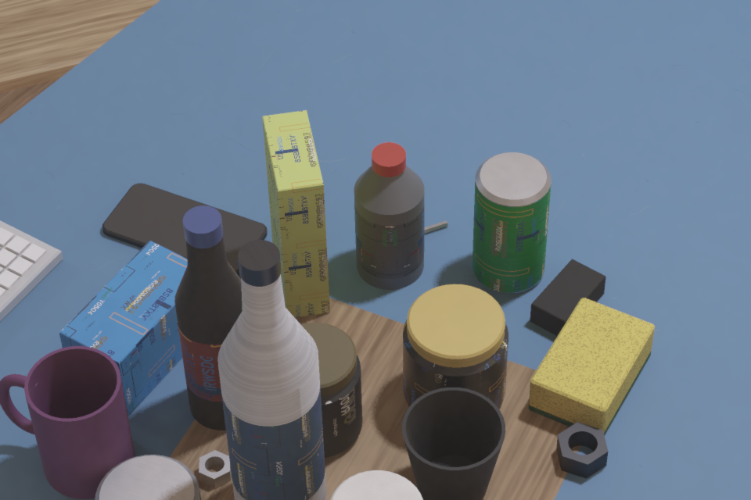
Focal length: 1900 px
Q: Estimate the camera's range to the bottle located at (389, 220). (Unit: meters)
A: approximately 1.66 m
Q: Depth to the nut located at (211, 462), please. (Unit: meters)
A: approximately 1.59 m
Q: How far are the box located at (565, 295) and the nut located at (211, 462) from each other in meters?
A: approximately 0.35 m
Q: I need to know if the box located at (565, 295) is closer than 3 m to the camera.
A: yes
Q: In this picture, how far from the camera is the jar located at (455, 343) in meters?
A: approximately 1.56 m
Q: What's the camera depth reading for the spot at pixel (335, 452) in meters?
A: approximately 1.59 m
Q: Estimate the camera's range to the spot at pixel (516, 158). (Unit: meters)
A: approximately 1.67 m
